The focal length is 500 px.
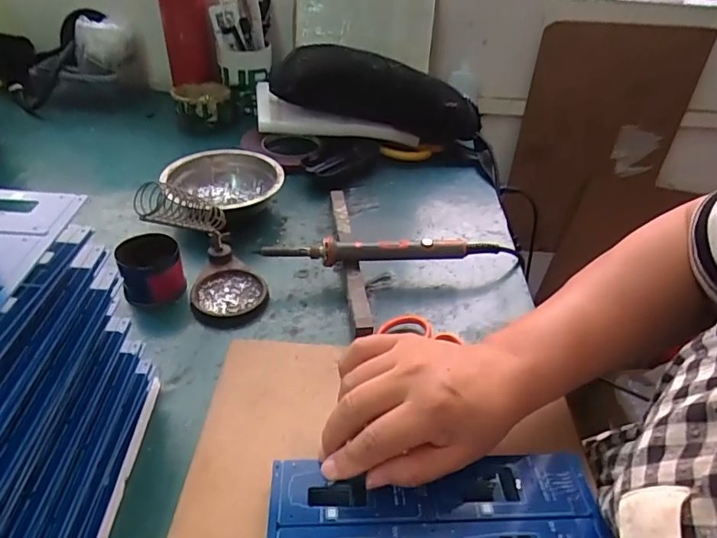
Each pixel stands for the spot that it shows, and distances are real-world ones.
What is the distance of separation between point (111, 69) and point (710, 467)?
793 millimetres

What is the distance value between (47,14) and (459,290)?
0.72m

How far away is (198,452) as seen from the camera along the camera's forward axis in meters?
0.33

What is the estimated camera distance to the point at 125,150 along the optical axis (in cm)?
66.6

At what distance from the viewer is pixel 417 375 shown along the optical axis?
0.28m

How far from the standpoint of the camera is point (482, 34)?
2.061 feet

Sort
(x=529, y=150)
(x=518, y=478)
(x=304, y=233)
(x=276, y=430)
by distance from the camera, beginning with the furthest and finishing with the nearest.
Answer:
(x=529, y=150) > (x=304, y=233) > (x=276, y=430) > (x=518, y=478)

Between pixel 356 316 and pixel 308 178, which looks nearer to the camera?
pixel 356 316

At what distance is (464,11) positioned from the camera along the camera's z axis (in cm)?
60.7

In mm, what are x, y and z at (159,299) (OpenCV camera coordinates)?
(-172, 26, 434)

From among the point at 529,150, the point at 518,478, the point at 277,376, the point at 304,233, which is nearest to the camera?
the point at 518,478

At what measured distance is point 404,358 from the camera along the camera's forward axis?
0.984ft

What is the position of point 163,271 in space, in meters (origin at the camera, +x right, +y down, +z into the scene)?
(-0.167, 0.002, 0.431)

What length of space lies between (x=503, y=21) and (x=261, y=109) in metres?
0.32

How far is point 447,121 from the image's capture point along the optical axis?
2.155 ft

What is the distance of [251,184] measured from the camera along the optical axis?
569mm

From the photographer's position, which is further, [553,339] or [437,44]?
[437,44]

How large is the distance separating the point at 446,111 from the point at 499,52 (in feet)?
0.44

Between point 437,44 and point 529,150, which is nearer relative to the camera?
point 437,44

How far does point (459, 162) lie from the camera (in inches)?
25.06

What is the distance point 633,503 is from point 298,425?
208 millimetres

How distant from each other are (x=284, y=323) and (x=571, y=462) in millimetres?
240

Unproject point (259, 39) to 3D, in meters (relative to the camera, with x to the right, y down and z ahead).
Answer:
(-0.130, -0.302, 0.661)
